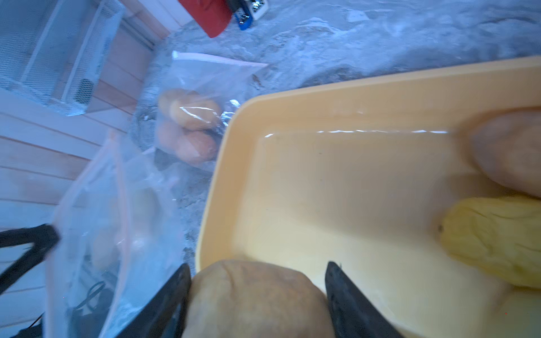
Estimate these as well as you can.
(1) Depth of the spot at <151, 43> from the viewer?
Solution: About 0.733 m
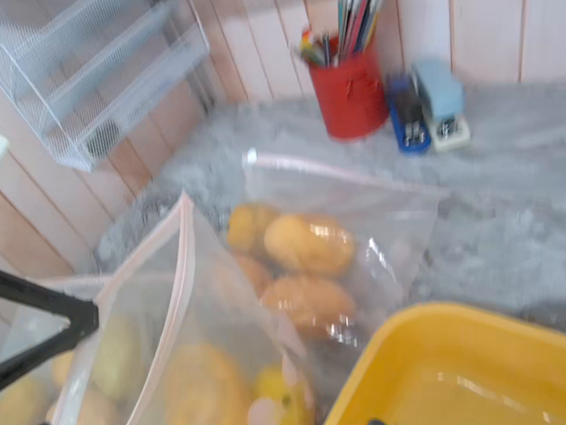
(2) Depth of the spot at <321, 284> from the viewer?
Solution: About 0.398 m
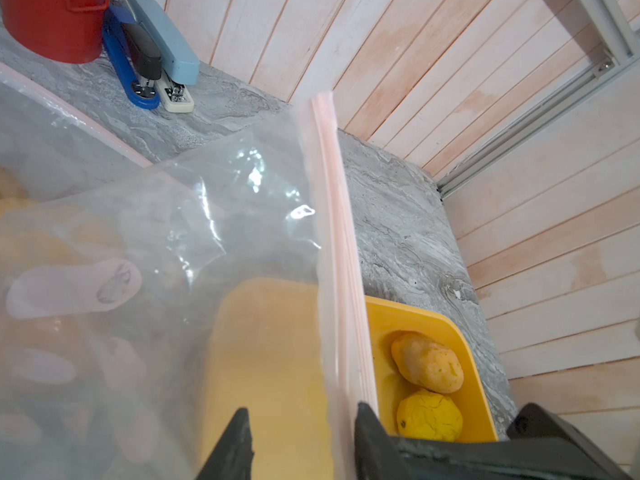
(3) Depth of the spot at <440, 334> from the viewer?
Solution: About 0.417 m
